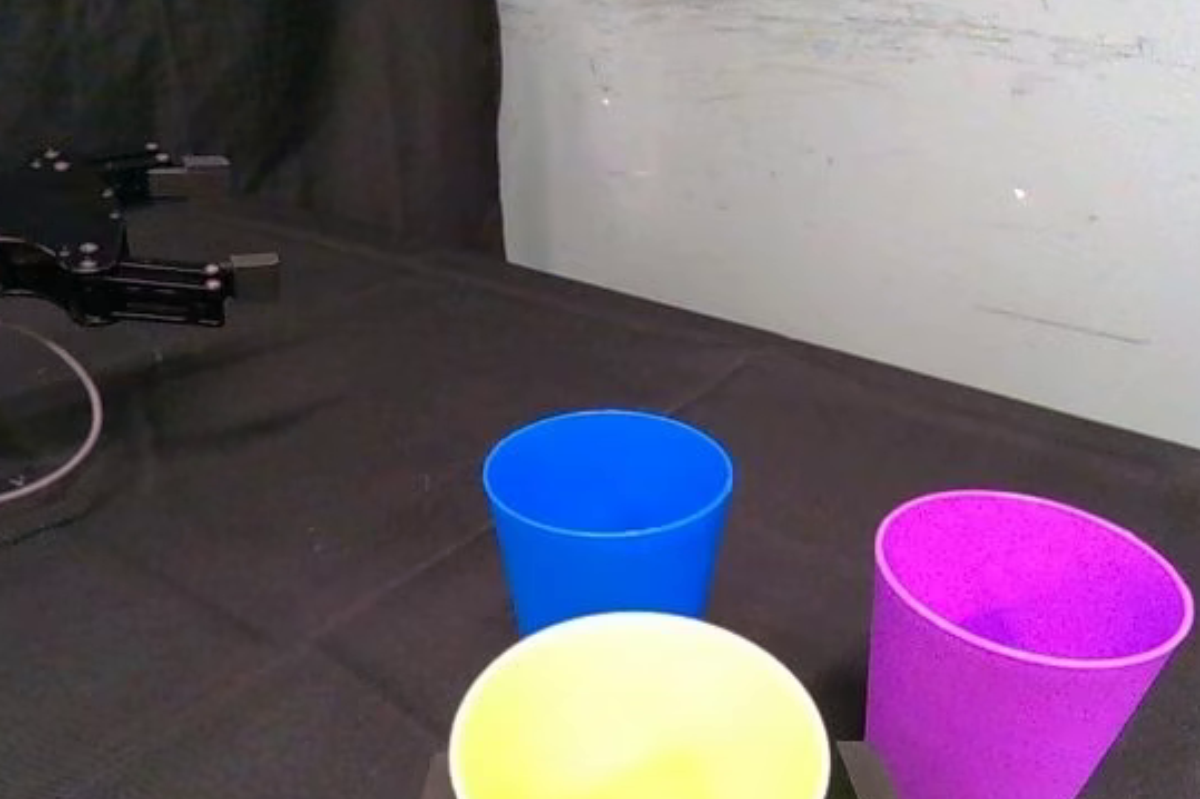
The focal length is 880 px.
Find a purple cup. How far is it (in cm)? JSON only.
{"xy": [1027, 619], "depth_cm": 22.3}
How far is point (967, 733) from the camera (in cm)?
18.0
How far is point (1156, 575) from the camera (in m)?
0.189
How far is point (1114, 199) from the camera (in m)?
0.597
